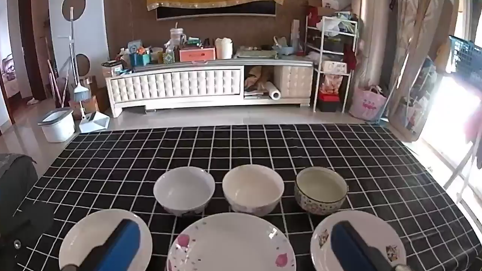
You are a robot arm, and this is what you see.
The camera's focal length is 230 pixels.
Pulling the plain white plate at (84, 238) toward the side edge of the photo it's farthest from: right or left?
right
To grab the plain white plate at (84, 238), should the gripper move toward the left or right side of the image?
left
